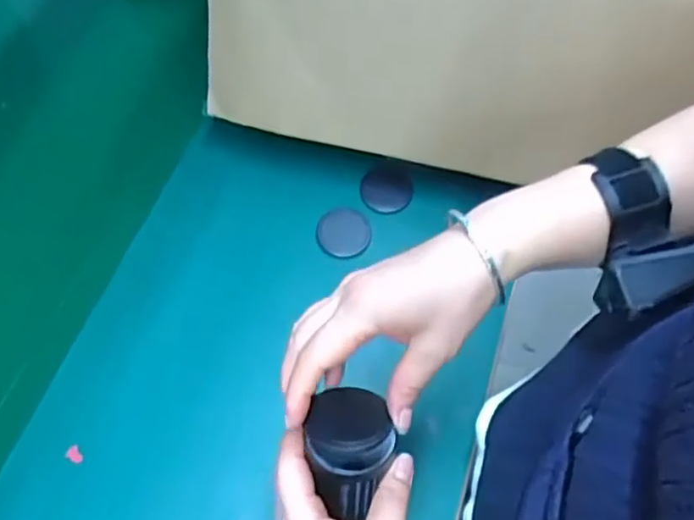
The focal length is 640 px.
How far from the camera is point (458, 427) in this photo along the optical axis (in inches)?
20.74

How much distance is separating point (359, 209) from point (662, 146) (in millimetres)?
304

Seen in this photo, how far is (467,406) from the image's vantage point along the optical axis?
0.529m

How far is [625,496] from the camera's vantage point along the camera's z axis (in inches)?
9.82

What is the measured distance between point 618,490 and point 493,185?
375 millimetres

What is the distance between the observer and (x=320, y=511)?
0.344 meters

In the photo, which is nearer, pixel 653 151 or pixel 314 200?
pixel 653 151

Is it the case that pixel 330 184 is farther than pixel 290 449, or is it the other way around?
pixel 330 184

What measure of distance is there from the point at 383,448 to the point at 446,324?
0.274 feet

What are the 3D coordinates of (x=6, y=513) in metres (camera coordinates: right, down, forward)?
(-0.256, 0.191, 0.490)

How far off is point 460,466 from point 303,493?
0.686 ft

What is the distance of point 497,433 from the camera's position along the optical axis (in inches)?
16.36

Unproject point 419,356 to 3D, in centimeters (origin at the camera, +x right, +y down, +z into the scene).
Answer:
(3.9, 5.1, 34.0)

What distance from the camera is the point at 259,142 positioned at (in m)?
0.612

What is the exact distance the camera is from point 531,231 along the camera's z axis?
0.341m

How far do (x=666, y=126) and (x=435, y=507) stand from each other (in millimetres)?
325

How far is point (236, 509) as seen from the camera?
49.8 centimetres

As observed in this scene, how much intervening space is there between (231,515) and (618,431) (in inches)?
12.87

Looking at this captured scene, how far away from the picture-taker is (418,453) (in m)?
0.519

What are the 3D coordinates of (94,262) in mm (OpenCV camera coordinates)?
(-375, 3, 966)

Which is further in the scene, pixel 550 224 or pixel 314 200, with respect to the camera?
pixel 314 200
